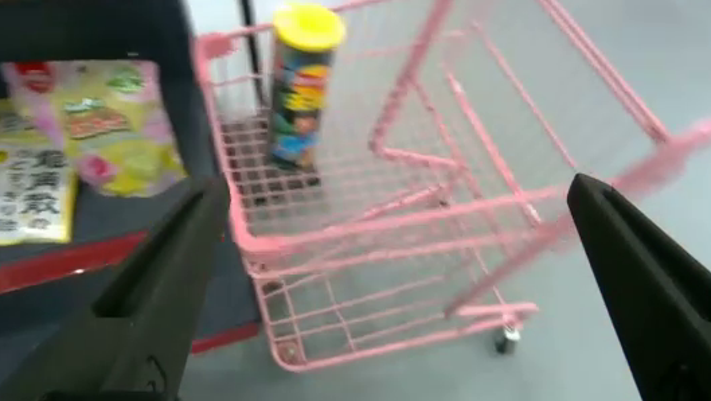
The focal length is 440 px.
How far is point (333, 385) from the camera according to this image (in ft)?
3.47

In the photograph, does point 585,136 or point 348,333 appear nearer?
point 348,333

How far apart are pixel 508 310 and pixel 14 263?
2.758 ft

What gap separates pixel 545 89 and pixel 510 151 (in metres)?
0.39

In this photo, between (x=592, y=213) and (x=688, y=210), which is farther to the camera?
(x=688, y=210)

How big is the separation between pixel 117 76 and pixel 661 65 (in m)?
2.15

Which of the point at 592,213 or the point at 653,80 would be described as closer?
the point at 592,213

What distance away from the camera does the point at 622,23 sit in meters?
2.01

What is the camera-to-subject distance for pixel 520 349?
1.16 meters

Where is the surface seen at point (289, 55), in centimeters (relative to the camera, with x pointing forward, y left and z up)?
(44.6, 6.6, 14.3)

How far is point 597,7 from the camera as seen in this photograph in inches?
80.44

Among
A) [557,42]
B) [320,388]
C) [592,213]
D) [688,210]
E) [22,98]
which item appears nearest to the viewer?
[592,213]

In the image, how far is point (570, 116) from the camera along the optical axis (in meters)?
1.65

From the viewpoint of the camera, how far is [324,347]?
1.06m

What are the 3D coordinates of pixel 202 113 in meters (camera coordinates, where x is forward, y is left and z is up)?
(0.744, 0.255, 0.143)

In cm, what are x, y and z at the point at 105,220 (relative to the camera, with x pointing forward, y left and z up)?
(64.6, 36.1, -2.9)

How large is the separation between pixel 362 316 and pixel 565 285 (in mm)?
602

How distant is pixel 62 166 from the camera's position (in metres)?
0.66

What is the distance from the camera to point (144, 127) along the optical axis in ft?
1.90

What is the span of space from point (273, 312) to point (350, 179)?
0.48 metres

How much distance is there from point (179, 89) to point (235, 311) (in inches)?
19.27

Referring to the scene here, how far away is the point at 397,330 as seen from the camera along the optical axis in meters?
1.09

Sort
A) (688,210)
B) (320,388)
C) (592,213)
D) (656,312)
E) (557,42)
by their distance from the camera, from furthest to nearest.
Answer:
(557,42) > (688,210) > (320,388) > (592,213) > (656,312)
